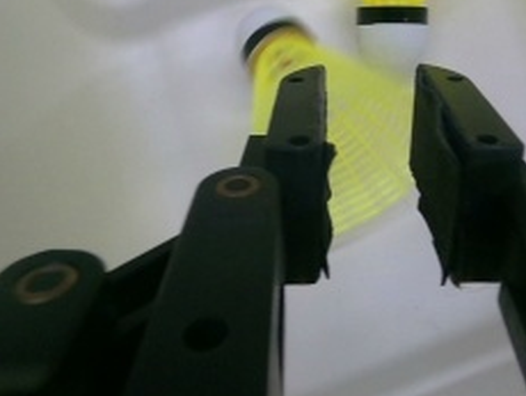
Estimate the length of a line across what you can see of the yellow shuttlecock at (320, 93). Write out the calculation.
Real size ≈ 9.4 cm
Edges: (254, 11), (401, 195)
Size in the image = √((401 − 254)² + (195 − 11)²) = 236 px
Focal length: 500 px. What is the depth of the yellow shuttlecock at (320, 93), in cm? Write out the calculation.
Distance from the camera = focal length × real size / size in the image = 500 × 9.4 / 236 = 19.9 cm
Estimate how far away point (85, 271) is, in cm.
6.2
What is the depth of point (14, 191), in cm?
18.8
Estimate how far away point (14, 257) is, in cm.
18.6
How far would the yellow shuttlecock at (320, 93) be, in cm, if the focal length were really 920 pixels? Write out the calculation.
Distance from the camera = focal length × real size / size in the image = 920 × 9.4 / 236 = 36.6 cm
